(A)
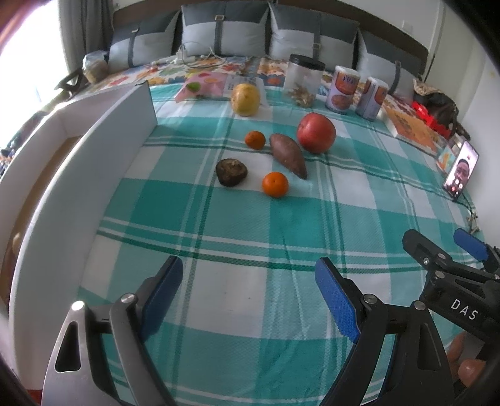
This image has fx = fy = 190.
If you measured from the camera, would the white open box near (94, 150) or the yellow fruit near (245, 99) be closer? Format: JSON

{"result": "white open box"}

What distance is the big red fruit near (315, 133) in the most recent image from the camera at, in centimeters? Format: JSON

{"result_cm": 26.3}

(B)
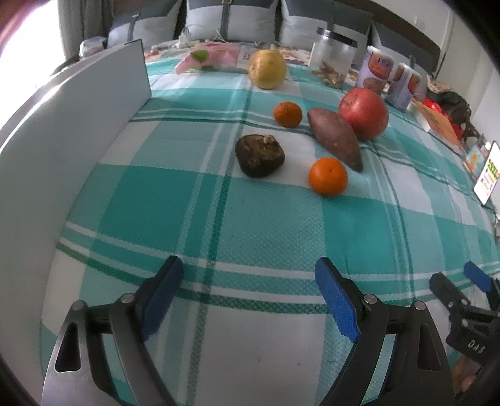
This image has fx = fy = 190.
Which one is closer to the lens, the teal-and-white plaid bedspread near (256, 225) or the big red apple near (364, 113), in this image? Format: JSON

{"result": "teal-and-white plaid bedspread"}

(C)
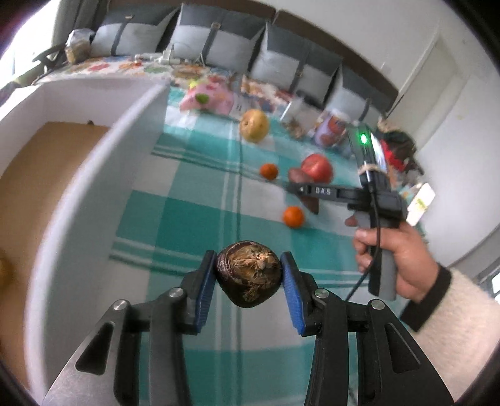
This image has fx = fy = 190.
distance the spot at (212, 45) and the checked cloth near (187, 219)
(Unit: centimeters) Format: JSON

{"result_cm": 113.0}

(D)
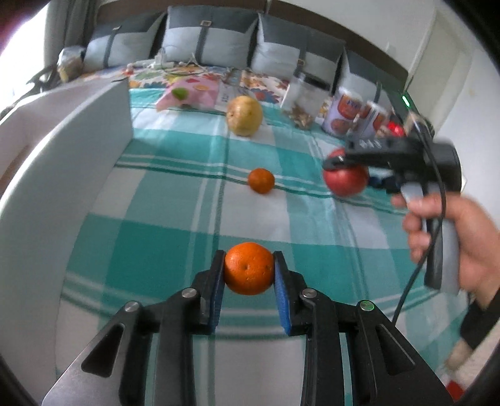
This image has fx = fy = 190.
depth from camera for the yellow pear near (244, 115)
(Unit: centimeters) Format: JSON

{"result_cm": 26.8}

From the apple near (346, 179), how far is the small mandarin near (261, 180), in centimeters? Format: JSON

{"result_cm": 10.7}

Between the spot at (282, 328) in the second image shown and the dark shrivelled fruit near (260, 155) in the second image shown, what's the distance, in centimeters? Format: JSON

{"result_cm": 12.3}

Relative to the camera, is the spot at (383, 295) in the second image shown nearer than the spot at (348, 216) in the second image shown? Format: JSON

{"result": true}

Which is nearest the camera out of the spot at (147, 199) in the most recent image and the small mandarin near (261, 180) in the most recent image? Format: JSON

{"result": "spot at (147, 199) in the most recent image"}

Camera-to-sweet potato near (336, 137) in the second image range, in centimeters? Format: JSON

{"result_cm": 16.6}

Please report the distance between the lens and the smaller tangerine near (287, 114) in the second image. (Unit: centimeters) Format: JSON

{"result_cm": 18.6}

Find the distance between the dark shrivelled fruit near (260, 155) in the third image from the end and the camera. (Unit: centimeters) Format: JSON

{"result_cm": 14.5}

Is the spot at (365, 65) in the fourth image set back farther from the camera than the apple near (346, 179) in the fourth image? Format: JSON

{"result": true}

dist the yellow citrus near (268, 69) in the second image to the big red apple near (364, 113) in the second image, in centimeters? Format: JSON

{"result_cm": 14.4}

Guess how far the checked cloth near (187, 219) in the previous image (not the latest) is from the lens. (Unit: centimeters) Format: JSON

{"result_cm": 22.9}

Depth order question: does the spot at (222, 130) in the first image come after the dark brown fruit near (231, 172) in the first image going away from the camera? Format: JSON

{"result": true}

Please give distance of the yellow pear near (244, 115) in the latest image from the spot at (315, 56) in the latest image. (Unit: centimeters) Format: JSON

{"result_cm": 104.8}

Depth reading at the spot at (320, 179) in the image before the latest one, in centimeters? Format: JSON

{"result_cm": 33.2}

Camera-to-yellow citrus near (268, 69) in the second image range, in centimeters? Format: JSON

{"result_cm": 21.9}

